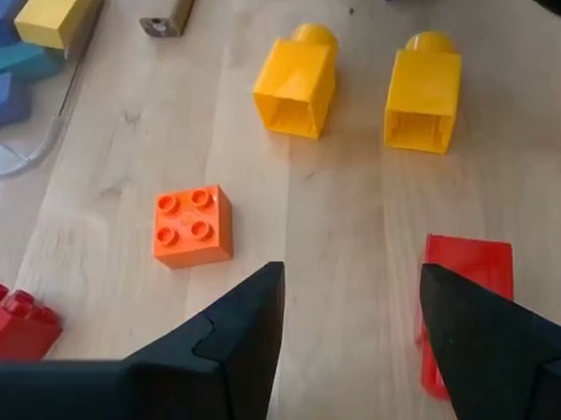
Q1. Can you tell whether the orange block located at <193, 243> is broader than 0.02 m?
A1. yep

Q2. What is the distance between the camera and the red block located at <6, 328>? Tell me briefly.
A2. The red block located at <6, 328> sits about 0.163 m away.

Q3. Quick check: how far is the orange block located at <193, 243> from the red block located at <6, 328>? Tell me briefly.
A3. Just about 0.082 m.

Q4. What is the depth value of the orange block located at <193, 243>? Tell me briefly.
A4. 0.180 m or so.

